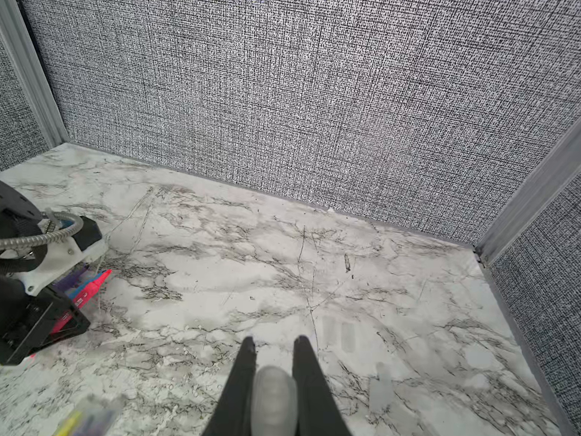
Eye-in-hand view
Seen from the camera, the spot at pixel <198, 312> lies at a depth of 38.3 cm.
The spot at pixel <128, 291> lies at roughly 38.7 cm from the camera.
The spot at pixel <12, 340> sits 23.8 cm from the camera.
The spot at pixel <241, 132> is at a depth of 61.2 cm.
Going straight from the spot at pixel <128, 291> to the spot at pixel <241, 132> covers 40.6 cm.
